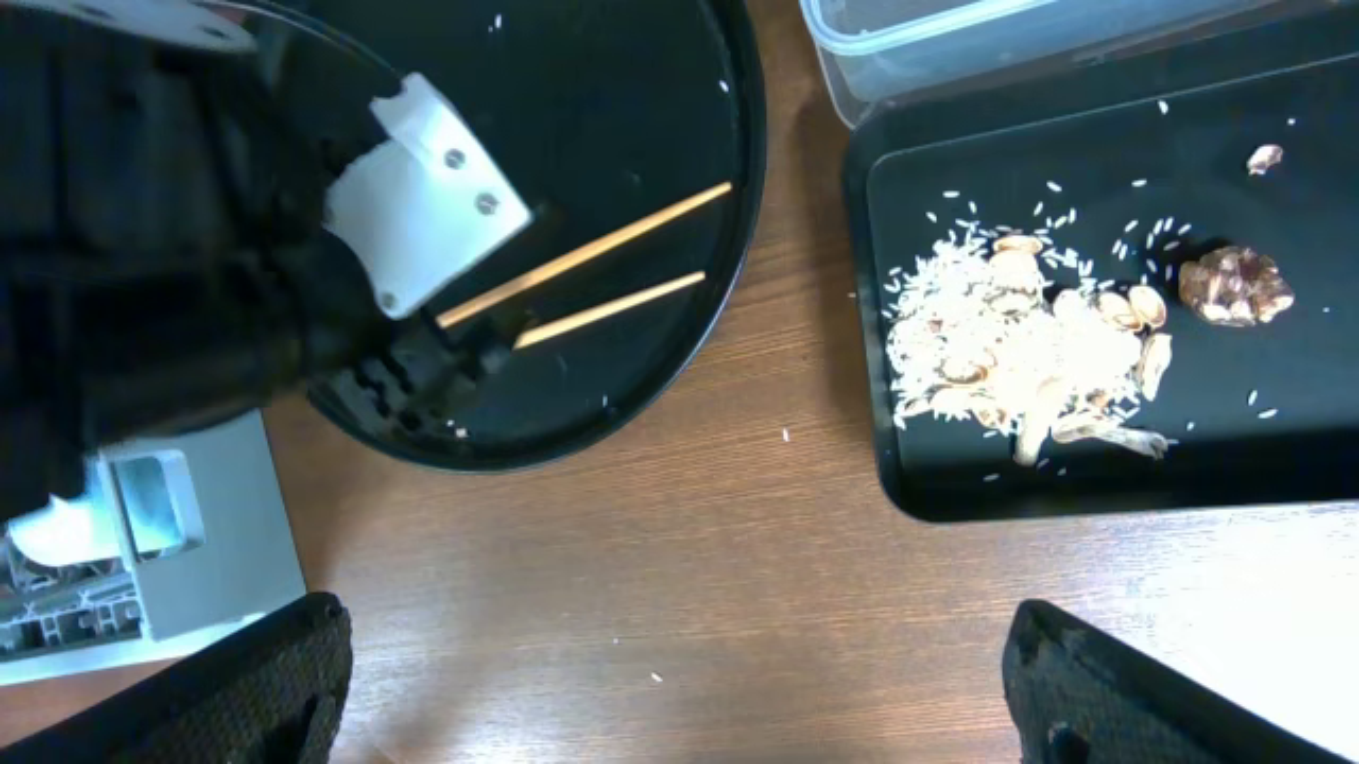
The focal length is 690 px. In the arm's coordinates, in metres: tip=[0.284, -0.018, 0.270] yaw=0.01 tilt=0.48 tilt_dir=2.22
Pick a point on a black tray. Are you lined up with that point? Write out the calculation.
Black tray: pixel (1077, 130)
Spot straight below the gripper: (834, 423)
Offset right in the picture ≈ 0.108 m
Offset up in the picture ≈ 0.140 m
Picture right, in the arm's axes = (cos(yaw), sin(yaw)) = (cos(0.01), sin(0.01)) = (1.000, 0.010)
Picture up, in the arm's axes = (-sin(yaw), cos(yaw)) = (-0.010, 1.000)
Move = offset right · picture right + offset up · picture up = 0.108 · (1.000, 0.010) + 0.140 · (-0.010, 1.000) = (0.107, 0.141) m
Goal = tip + move = (0.284, -0.018) + (0.107, 0.141) = (0.391, 0.123) m
Length of the move = √(0.107² + 0.141²) = 0.177 m
Lined up (within 0.02 m)? 0.177 ≥ 0.02, so no
